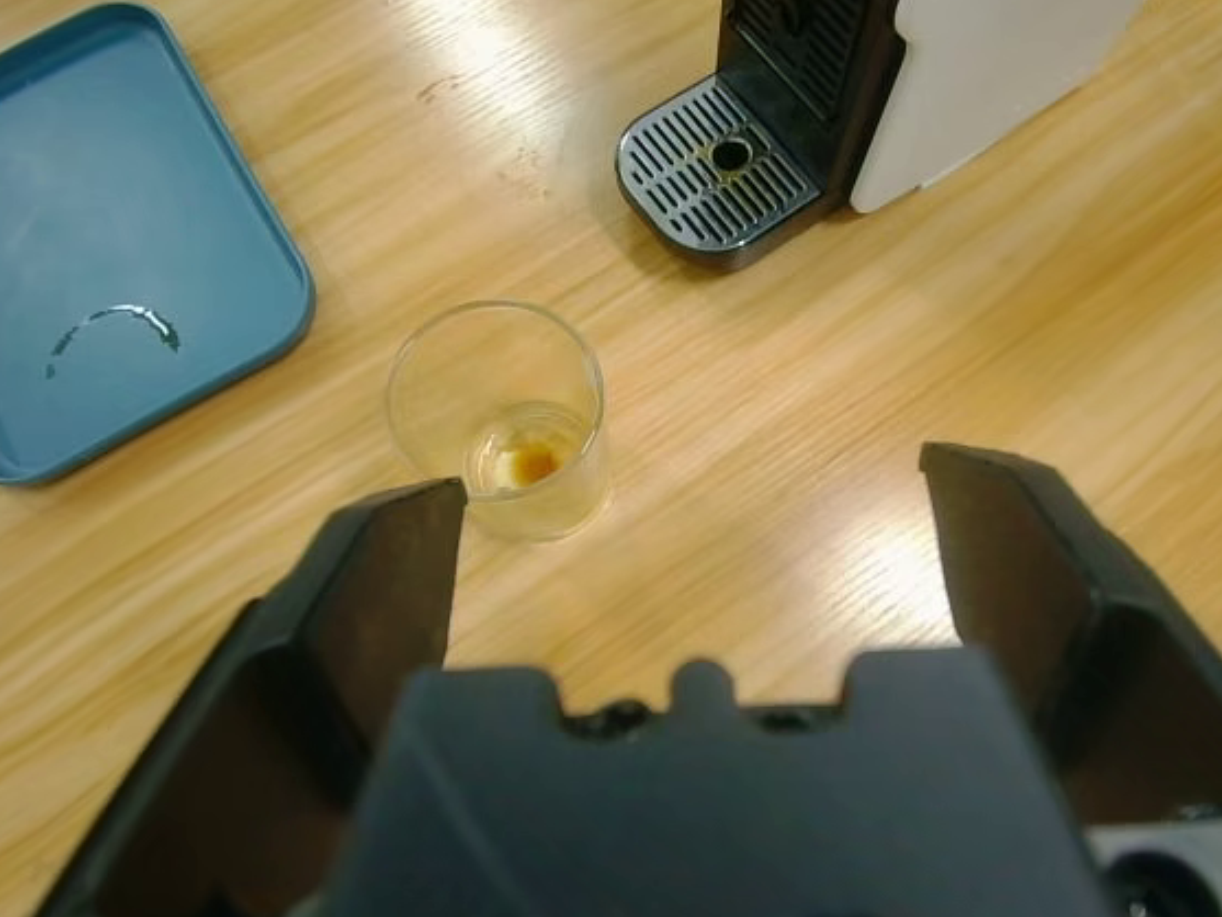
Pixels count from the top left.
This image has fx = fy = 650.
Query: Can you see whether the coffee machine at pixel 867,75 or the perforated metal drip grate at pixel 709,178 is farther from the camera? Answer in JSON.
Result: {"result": "perforated metal drip grate"}
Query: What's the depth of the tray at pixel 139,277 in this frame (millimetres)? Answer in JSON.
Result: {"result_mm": 303}
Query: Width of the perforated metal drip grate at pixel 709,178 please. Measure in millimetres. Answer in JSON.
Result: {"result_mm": 71}
